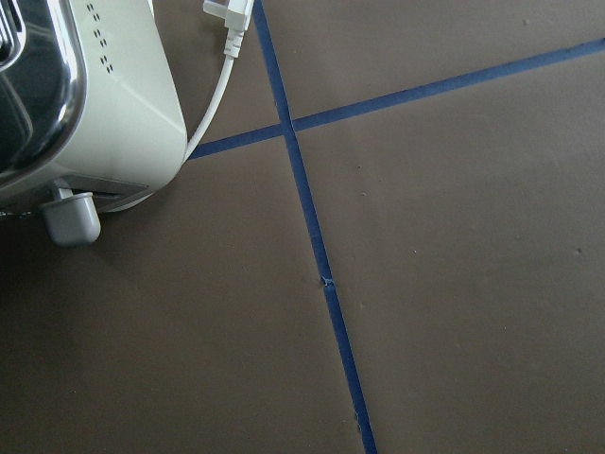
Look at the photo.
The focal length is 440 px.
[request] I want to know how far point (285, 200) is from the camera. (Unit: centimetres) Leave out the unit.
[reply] 36.7
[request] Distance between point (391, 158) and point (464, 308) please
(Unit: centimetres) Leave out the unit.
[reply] 13.9
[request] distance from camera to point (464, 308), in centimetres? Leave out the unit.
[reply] 36.7
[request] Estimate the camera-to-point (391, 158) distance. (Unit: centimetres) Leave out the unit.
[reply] 36.3
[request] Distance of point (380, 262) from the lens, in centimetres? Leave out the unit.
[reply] 36.8
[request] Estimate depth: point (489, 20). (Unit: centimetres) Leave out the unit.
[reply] 35.6
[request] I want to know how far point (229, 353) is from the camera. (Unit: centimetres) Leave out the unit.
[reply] 37.3
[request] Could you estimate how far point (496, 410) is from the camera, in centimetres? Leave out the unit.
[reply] 36.9
